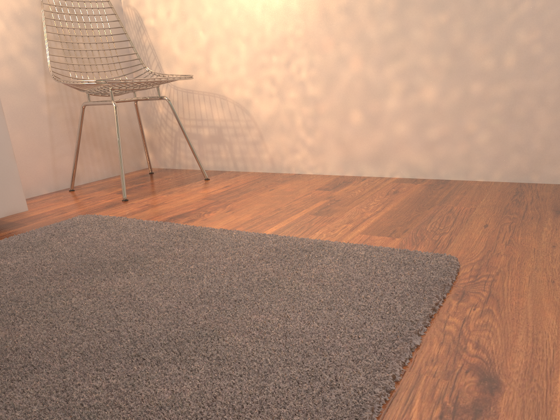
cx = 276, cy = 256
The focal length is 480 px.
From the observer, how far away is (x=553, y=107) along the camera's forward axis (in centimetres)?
168

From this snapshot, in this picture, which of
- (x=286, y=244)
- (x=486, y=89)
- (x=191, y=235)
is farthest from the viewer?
(x=486, y=89)

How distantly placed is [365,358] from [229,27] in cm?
194

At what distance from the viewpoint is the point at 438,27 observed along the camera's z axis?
5.84 ft

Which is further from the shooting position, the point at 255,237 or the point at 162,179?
the point at 162,179

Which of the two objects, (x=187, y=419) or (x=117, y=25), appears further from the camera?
(x=117, y=25)

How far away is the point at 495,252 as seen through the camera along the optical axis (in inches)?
45.6

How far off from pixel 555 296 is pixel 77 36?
7.51ft

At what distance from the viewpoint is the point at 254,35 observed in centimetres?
216

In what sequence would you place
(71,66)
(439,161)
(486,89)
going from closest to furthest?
(486,89) < (439,161) < (71,66)

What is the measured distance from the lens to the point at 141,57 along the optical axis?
8.28 ft

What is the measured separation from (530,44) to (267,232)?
113cm

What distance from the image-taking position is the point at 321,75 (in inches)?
81.3

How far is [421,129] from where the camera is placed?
6.33 feet

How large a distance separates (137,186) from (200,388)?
1746 millimetres

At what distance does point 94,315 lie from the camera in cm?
93

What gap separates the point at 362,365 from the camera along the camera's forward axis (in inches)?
28.1

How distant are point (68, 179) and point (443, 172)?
67.6 inches

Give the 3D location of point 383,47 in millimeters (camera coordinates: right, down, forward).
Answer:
(422, -823, 1900)

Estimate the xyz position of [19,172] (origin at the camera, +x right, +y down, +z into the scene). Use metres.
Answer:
(-1.13, -0.37, 2.12)

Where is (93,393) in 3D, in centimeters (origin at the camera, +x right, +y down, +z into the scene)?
(-26, 20, 69)

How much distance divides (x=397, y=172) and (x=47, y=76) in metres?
1.61

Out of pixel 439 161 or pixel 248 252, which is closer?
pixel 248 252
